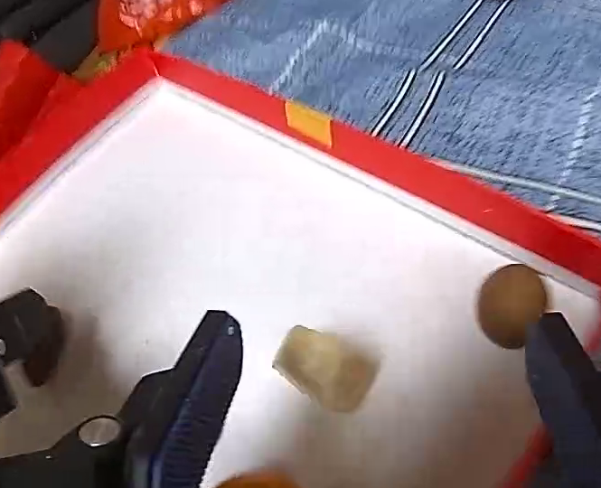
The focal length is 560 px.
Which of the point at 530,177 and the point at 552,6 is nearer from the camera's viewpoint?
the point at 530,177

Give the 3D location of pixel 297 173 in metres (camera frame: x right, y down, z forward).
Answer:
(-0.001, -0.029, 0.230)

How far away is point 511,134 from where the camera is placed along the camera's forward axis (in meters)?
0.22

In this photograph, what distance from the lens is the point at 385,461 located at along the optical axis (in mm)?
153

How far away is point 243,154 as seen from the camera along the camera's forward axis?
0.25 metres

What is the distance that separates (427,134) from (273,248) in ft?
0.27

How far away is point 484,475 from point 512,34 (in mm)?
218

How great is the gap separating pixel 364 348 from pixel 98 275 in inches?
4.69

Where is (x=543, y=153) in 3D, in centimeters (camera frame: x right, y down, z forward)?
(9.7, -3.5, 20.7)

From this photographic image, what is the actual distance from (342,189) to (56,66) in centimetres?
92.0

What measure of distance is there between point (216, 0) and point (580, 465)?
2.605ft

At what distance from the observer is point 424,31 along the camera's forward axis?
10.92 inches

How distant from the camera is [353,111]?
251 millimetres

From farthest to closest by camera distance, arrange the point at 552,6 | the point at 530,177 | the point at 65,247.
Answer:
the point at 552,6
the point at 65,247
the point at 530,177

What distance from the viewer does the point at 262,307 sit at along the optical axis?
195 mm

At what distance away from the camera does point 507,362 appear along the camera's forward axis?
6.27 inches

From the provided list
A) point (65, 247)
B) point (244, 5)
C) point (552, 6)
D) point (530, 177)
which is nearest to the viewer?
point (530, 177)

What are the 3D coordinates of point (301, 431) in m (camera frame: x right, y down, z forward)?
(-0.001, 0.058, 0.165)

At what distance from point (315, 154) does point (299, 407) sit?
0.345 ft

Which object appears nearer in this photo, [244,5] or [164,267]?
[164,267]

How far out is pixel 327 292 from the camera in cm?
19.2

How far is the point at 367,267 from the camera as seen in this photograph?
19.4cm

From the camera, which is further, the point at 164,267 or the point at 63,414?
the point at 164,267
